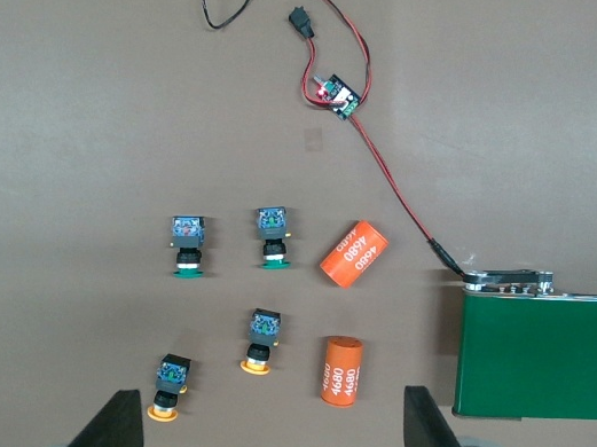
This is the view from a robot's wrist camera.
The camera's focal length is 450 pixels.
Lengthwise, the orange cylinder located at (344, 351) comes in at around 9 cm.
Along the camera's viewing axis, the orange cylinder located at (344, 351) is 56 cm out.
The breadth of the orange cylinder located at (344, 351) is about 4 cm.
